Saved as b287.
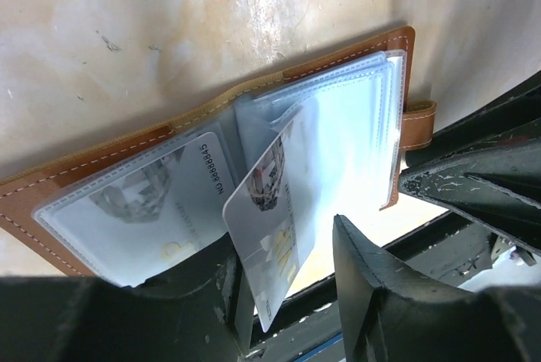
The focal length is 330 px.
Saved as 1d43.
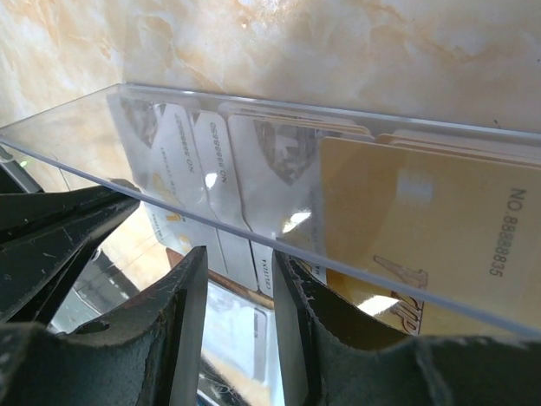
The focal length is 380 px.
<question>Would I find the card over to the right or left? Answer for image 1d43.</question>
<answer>right</answer>
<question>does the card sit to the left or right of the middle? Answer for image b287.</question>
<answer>left</answer>
